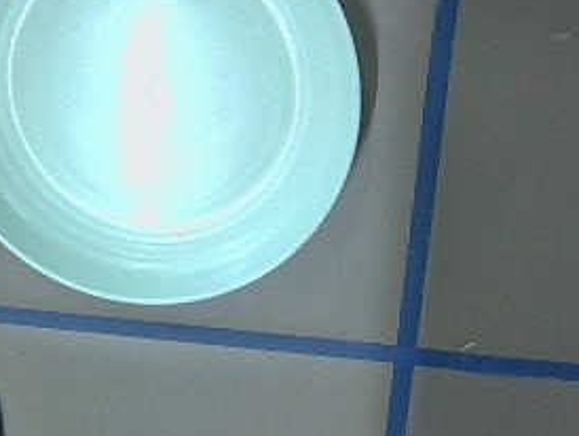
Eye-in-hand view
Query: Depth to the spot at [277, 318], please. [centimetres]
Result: 49.7 centimetres
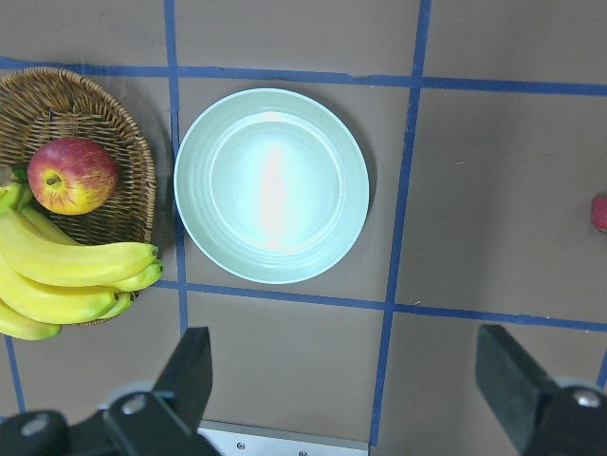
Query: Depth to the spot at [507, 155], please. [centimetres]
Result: 42.5 centimetres
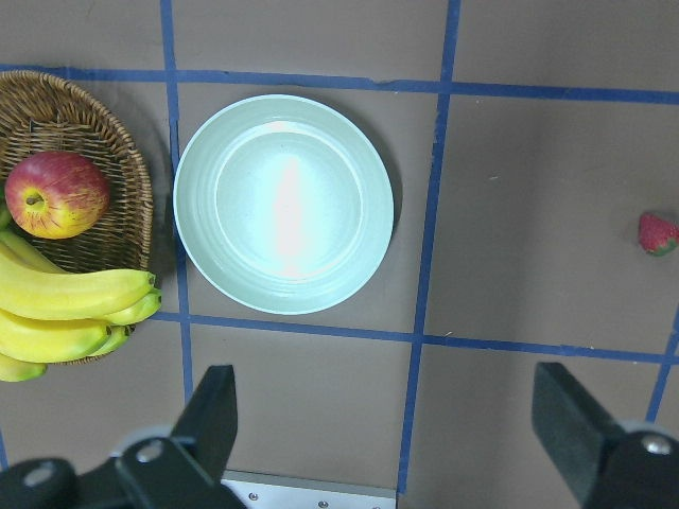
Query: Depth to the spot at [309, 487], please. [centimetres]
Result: 55.4 centimetres
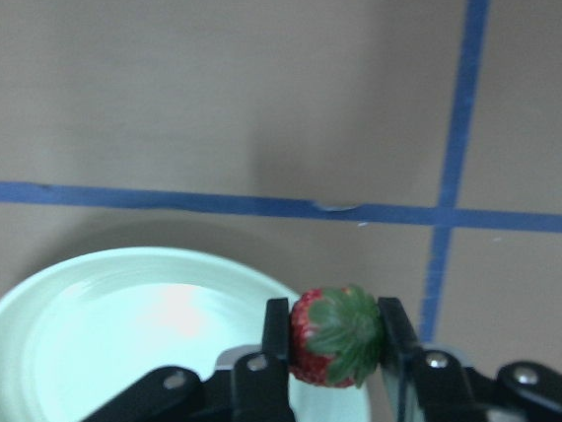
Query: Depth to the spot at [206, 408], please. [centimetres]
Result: 10.5 centimetres
